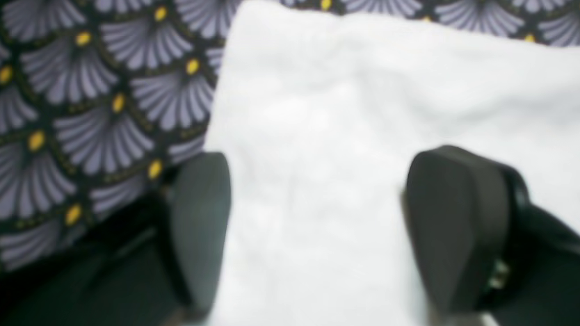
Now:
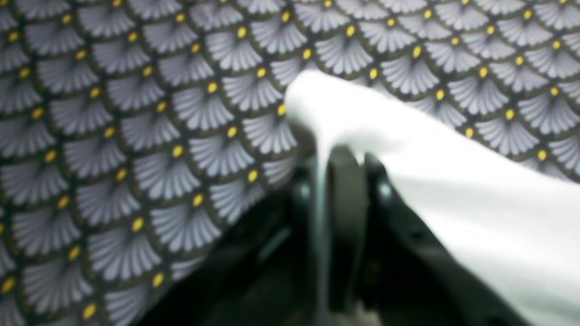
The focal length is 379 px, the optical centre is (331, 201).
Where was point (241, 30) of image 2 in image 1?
[41, 137]
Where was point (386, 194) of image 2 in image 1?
moved
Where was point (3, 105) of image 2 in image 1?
out of view
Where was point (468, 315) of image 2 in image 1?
on the gripper
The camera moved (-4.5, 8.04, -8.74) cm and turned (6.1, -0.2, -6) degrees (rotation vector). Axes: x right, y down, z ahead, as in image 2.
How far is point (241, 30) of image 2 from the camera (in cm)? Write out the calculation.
Same point in image 1: (41, 137)
Lens distortion: small
Corrected for the turn = (41, 137) rotated by (-6.1, 0.2, 6) degrees = (54, 149)
Parallax in x = 54 - 241 = -187 px
Pixels from centre = 54 - 331 = -277 px
Depth = (focal length × move right - pixels from centre × move ahead) / parallax = (379 × (-4.5) - (-277) × (-8.74)) / (-187) = (-1705.5 - 2420.98) / (-187) = -4126.48 / (-187) = 22.1 cm
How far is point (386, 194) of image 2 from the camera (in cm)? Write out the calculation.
Same point in image 1: it moved, so can't triangulate
Depth by eye ≈ 9.8 cm
